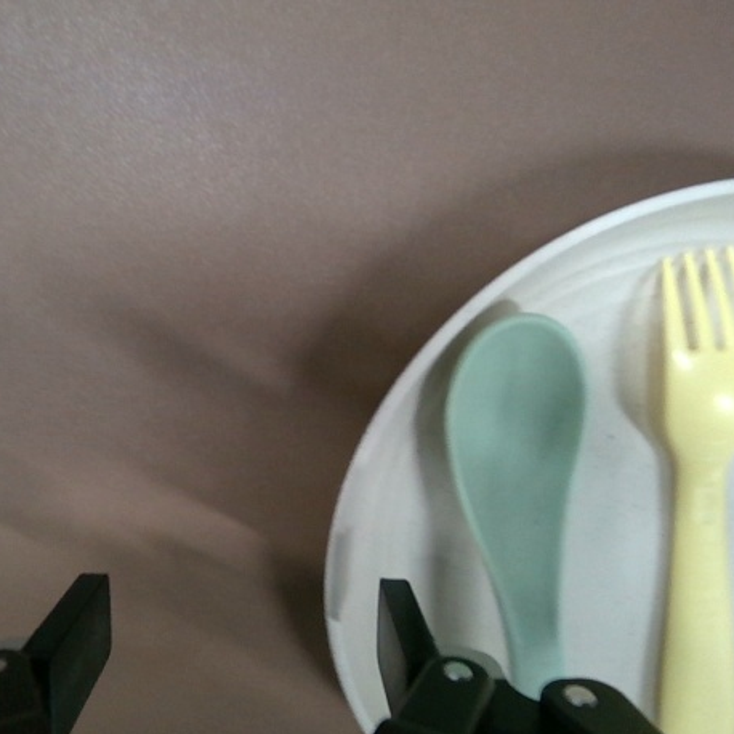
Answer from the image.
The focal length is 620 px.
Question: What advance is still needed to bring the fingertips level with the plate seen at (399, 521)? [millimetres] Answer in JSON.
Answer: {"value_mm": 19}

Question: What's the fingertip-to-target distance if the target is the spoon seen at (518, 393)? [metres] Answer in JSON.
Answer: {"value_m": 0.096}

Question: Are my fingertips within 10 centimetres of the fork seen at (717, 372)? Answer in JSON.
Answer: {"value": false}

